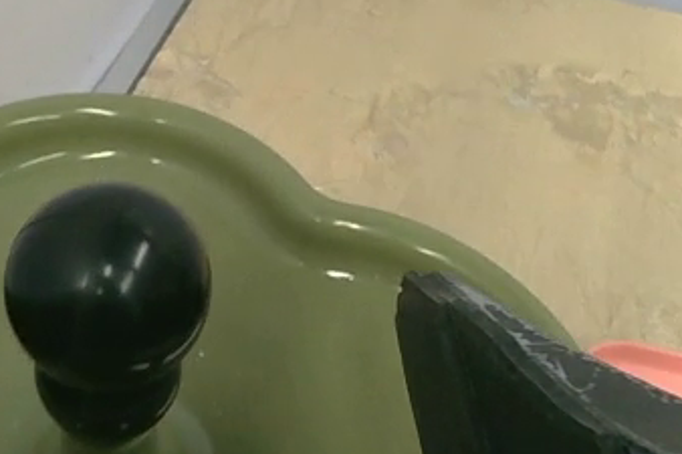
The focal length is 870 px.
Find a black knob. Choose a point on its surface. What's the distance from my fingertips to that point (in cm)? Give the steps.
Where the fingertips would meet: pixel (181, 297), depth ≈ 14.8 cm
Black knob: pixel (109, 283), depth ≈ 11.4 cm
Forward = object depth − fingertip depth = 11.4 − 14.8 = -3.4 cm
Right of the fingertips ≈ -0.8 cm
Down from the fingertips ≈ -0.7 cm
Straight-line distance = √(forward² + right² + down²) = √((-3.4)² + (-0.8)² + (-0.7)²) = 3.6 cm
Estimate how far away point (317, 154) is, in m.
0.568
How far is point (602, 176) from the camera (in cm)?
56.6
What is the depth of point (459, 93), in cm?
61.5
